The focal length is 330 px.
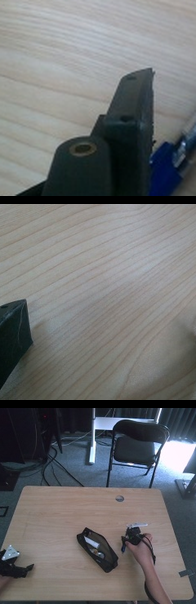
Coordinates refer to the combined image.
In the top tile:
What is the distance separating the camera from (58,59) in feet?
0.483

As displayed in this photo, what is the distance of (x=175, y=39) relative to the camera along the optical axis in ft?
0.452

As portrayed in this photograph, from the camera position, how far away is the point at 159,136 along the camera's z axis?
0.416 ft

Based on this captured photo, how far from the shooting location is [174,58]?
135 millimetres

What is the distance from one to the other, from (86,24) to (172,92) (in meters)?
0.050

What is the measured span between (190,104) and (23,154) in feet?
0.224

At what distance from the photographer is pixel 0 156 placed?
139 mm

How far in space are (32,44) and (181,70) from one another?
0.219 ft

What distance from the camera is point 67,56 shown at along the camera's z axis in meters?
0.147

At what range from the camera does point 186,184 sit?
0.119m

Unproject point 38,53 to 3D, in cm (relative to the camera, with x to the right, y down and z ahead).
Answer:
(-2.5, -2.0, 15.0)

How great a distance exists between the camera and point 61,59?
0.482 feet

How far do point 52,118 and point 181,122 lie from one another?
5.2 cm

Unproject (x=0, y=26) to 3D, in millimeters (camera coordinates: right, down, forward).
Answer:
(-43, -33, 159)

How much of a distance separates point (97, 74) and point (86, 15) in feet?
0.097

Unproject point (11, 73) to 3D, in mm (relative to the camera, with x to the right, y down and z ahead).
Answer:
(-36, -11, 150)

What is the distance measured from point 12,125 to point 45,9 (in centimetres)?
5.5

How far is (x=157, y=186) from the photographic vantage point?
0.374ft
